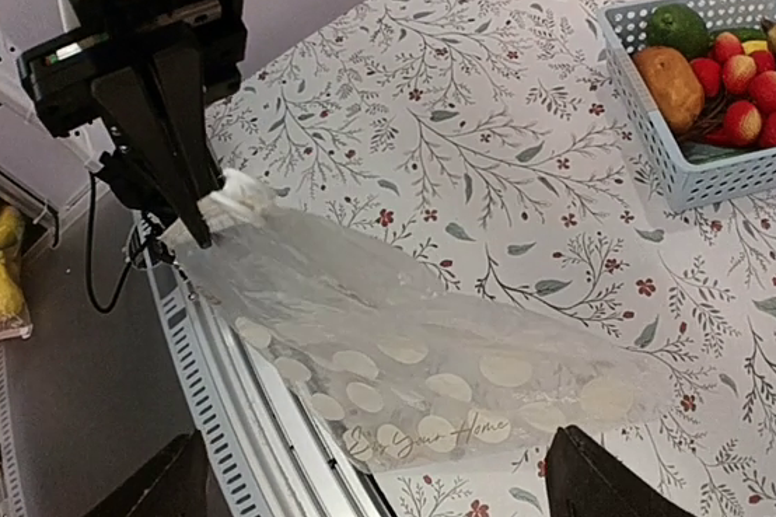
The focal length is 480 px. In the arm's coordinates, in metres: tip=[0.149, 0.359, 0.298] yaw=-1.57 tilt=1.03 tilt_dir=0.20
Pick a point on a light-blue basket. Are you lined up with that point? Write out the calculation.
Light-blue basket: at (747, 175)
Where the gripper would land if lowered vertically: (499, 468)
Error right in the picture ≈ 0.252 m
Error up in the picture ≈ 0.184 m
Picture right, in the arm's axes = (cos(yaw), sin(yaw)) = (cos(-1.57), sin(-1.57)) = (0.001, -1.000)
Picture up, in the arm's axes = (-sin(yaw), cos(yaw)) = (1.000, 0.001)
Move = error right × picture right + error up × picture up = 0.252 × (0.001, -1.000) + 0.184 × (1.000, 0.001) = (0.184, -0.252) m
New position = tip + move = (0.149, 0.359) + (0.184, -0.252) = (0.333, 0.107) m
Distance to move = √(0.184² + (-0.252)²) = 0.312 m
Lined up (within 0.02 m)? 0.312 ≥ 0.02, so no
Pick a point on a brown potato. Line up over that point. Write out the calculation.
Brown potato: at (675, 84)
Where the gripper would land if lowered vertically: (499, 468)
Error right in the picture ≈ 0.210 m
Error up in the picture ≈ 0.271 m
Picture right, in the arm's axes = (cos(yaw), sin(yaw)) = (cos(-1.57), sin(-1.57)) = (0.001, -1.000)
Picture up, in the arm's axes = (-sin(yaw), cos(yaw)) = (1.000, 0.001)
Move = error right × picture right + error up × picture up = 0.210 × (0.001, -1.000) + 0.271 × (1.000, 0.001) = (0.271, -0.210) m
New position = tip + move = (0.149, 0.359) + (0.271, -0.210) = (0.420, 0.149) m
Distance to move = √(0.271² + (-0.210)²) = 0.343 m
Lined up already (within 0.02 m)? 0.343 ≥ 0.02, so no
